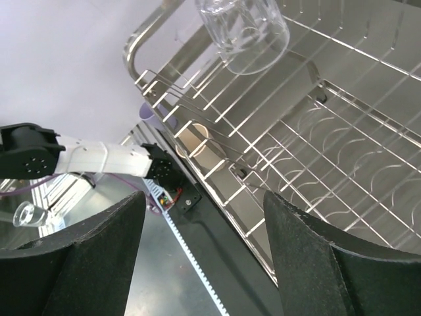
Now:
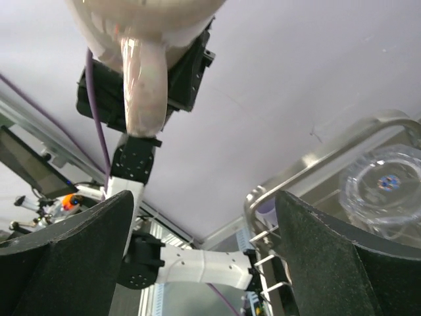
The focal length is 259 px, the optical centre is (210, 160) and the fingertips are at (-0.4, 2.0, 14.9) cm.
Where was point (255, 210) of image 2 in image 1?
[133, 61]
